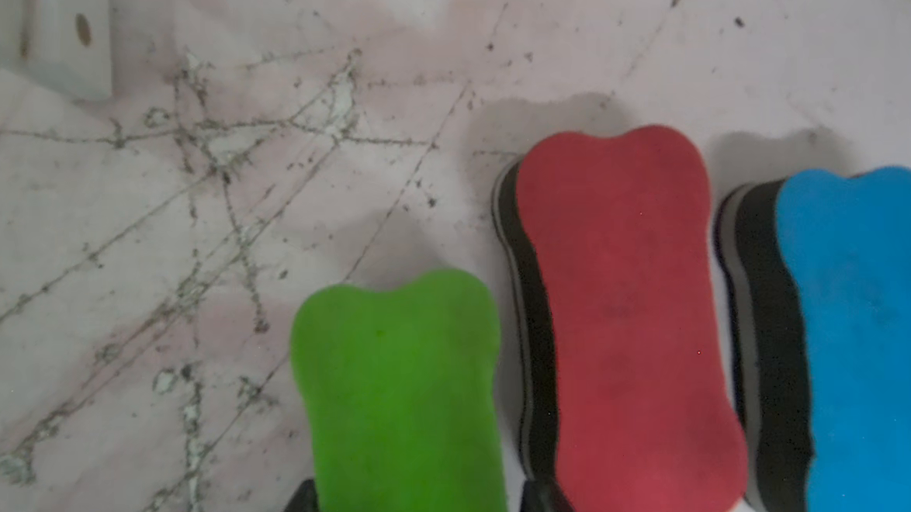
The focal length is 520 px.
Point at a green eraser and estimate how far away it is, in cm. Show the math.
Location: (393, 355)
Edges: (317, 492), (503, 479)
Span in pixels = √((503 - 317)² + (492 - 479)²) = 186 px
True span ≈ 3.0 cm
Depth = focal length · true span / span in pixels = 520 · 3.0 / 186 = 8.4 cm
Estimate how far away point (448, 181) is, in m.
0.115
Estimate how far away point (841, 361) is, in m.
0.102
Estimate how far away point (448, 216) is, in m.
0.114
